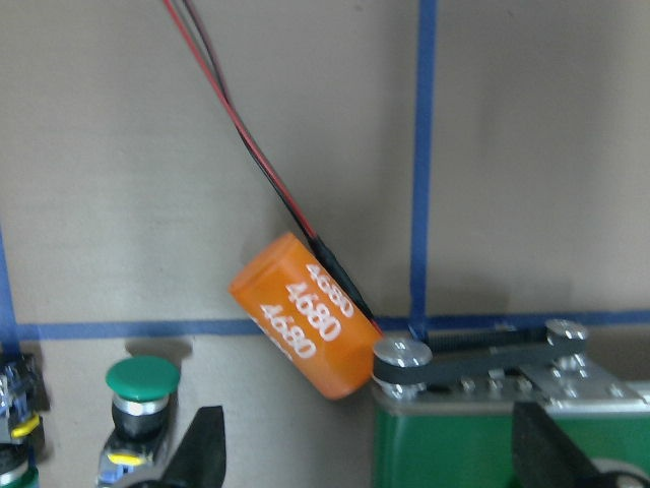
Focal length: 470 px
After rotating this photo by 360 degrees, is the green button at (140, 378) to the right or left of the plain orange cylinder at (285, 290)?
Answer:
left
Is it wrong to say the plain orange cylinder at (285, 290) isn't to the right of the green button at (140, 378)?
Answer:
yes
